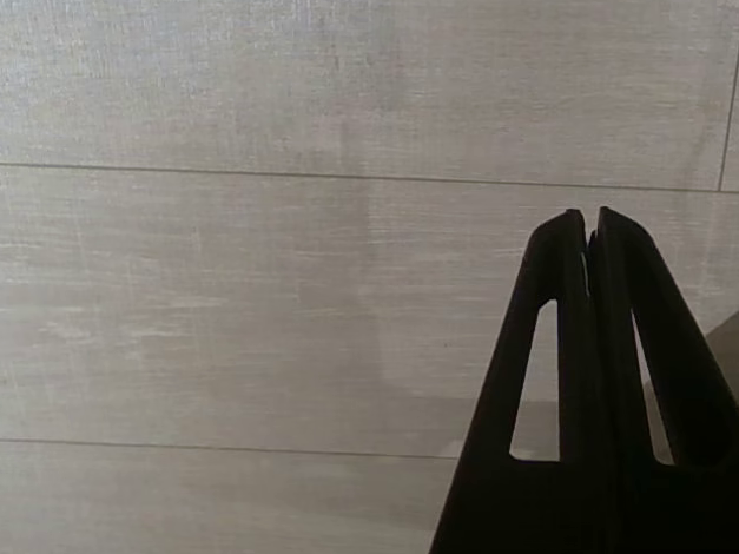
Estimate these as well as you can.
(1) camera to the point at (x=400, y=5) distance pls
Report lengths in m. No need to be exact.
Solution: Looks like 0.41 meters.
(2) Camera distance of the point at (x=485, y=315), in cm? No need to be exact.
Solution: About 47 centimeters.
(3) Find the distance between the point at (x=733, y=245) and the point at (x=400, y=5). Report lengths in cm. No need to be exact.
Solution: It comes to 23 centimeters.
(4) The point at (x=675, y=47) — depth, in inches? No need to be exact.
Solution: 15 inches.
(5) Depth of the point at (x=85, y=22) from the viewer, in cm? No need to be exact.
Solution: Looks like 45 centimeters.
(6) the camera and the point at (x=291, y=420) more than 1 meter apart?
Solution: No
